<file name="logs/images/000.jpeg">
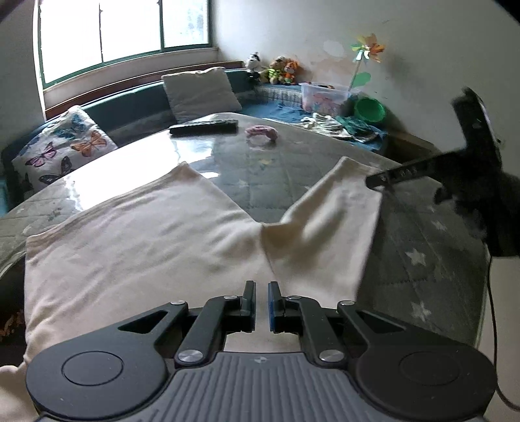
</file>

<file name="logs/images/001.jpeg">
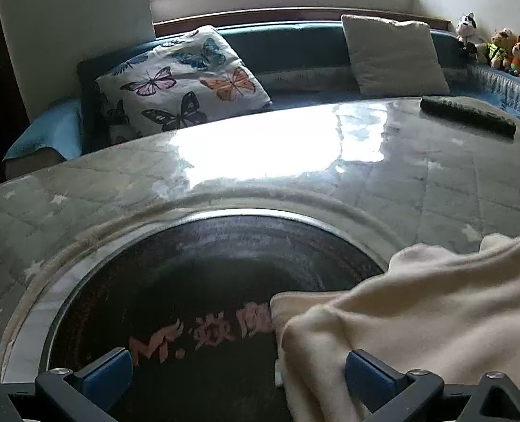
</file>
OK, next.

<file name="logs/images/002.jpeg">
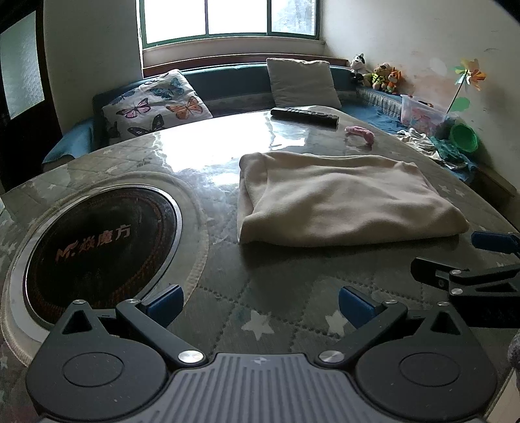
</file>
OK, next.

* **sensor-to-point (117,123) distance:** 3.9 feet.
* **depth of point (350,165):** 1.0 feet.
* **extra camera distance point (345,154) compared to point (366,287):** 0.6 feet.
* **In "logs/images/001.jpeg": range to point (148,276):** 0.8 feet.
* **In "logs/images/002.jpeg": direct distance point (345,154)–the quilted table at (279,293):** 1.0 feet.
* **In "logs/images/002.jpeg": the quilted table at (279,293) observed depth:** 0.6 feet.
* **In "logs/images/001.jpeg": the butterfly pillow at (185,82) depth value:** 4.4 feet.
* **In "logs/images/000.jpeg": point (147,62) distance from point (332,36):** 5.9 feet.
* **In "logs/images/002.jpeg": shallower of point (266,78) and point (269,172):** Point (269,172).
